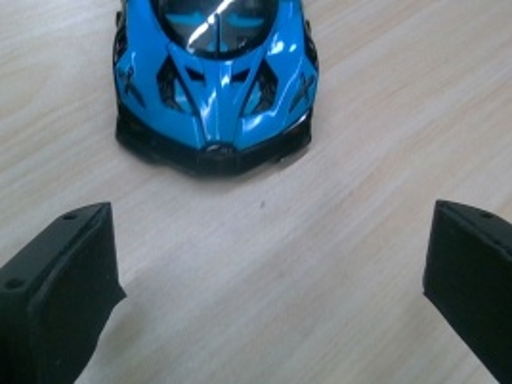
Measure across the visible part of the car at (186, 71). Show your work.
Physical size ≈ 6.6 cm
Opposite edges: (113, 71), (318, 71)
Size in pixels = 318 - 113 = 205 px
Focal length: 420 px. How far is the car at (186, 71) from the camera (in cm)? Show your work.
Distance from the camera = focal length · physical size / size in pixels = 420 · 6.6 / 205 = 13.5 cm
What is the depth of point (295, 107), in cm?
13.3
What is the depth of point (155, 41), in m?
0.14
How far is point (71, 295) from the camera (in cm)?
7.2
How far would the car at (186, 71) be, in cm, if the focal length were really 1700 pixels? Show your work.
Distance from the camera = focal length · physical size / size in pixels = 1700 · 6.6 / 205 = 54.7 cm
